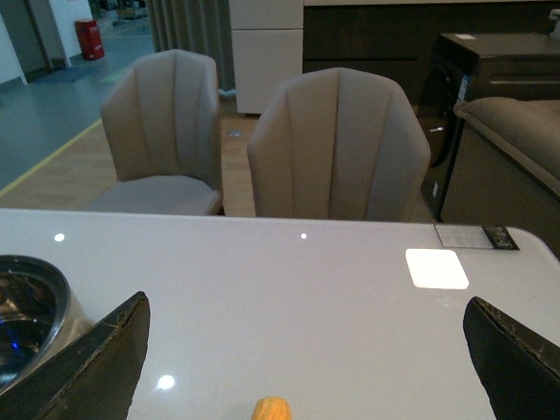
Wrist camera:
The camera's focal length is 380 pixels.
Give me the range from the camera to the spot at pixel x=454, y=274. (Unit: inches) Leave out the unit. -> 25.6
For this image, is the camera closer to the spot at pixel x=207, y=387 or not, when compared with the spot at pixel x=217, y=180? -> yes
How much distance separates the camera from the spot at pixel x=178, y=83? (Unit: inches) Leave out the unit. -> 53.6
